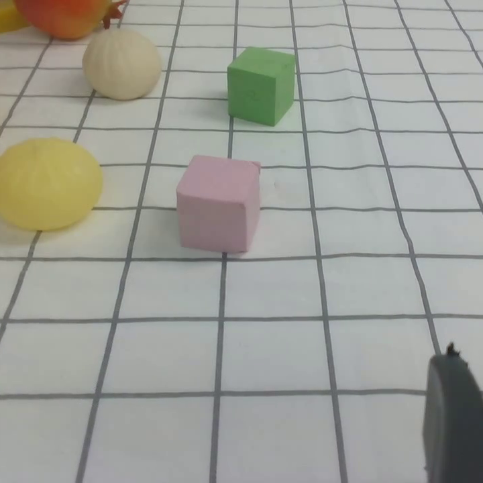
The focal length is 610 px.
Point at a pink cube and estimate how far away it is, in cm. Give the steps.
Position in the image: (218, 193)
Edge pixels: (212, 250), (222, 158)
Size in the image = √((222 - 212)² + (250 - 158)²) = 93 px
Real size ≈ 4.6 cm
Depth = focal length × real size / size in the image = 610 × 4.6 / 93 = 30.2 cm
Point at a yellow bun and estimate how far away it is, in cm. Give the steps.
Position in the image: (45, 182)
Edge pixels: (44, 138), (44, 230)
Size in the image = 230 - 138 = 92 px
Real size ≈ 4.6 cm
Depth = focal length × real size / size in the image = 610 × 4.6 / 92 = 30.5 cm
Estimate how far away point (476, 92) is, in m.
0.430
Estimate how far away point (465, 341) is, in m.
0.268
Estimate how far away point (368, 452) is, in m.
0.229
